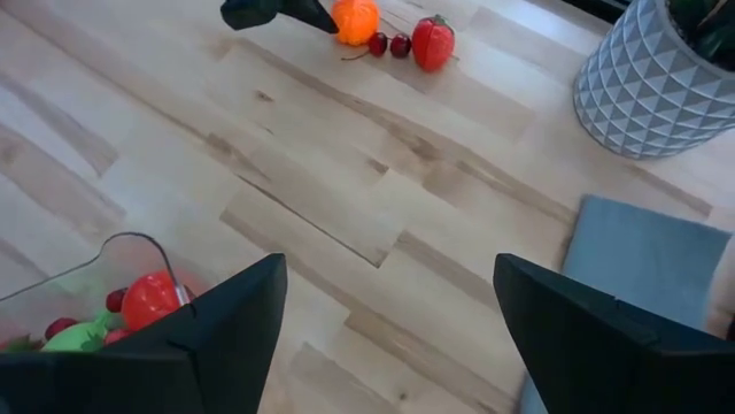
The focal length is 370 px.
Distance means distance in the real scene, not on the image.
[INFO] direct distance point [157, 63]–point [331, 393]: 0.385 m
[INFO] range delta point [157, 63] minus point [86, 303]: 0.068 m
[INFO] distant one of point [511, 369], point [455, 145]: Point [455, 145]
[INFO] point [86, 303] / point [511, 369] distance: 0.385 m
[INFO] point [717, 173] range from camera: 0.356 m
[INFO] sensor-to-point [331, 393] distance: 0.315 m
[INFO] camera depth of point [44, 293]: 0.346 m
